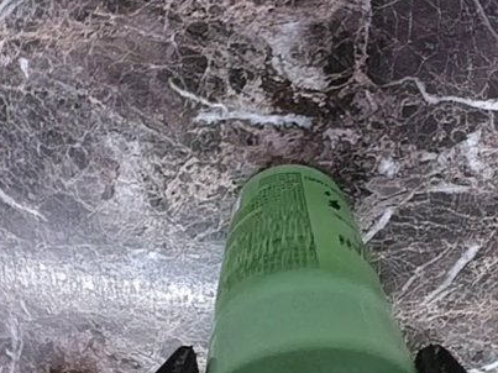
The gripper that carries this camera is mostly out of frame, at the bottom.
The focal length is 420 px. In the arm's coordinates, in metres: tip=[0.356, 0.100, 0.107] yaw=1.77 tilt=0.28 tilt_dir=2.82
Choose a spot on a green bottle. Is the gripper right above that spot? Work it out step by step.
Green bottle: pixel (295, 264)
Spot straight below the gripper: (309, 368)
Gap right in the image ≈ -0.002 m
Gap up in the image ≈ 0.023 m
Image right, in the arm's axes = (cos(yaw), sin(yaw)) = (cos(1.77), sin(1.77)) = (-0.198, 0.980)
Image up, in the arm's axes = (-sin(yaw), cos(yaw)) = (-0.980, -0.198)
Move = gap right × image right + gap up × image up = -0.002 × (-0.198, 0.980) + 0.023 × (-0.980, -0.198) = (-0.022, -0.007) m
New position = tip + move = (0.356, 0.100) + (-0.022, -0.007) = (0.334, 0.093) m
Distance to move = √((-0.022)² + (-0.007)²) = 0.023 m
Lined up (within 0.02 m)? 0.023 ≥ 0.02, so no
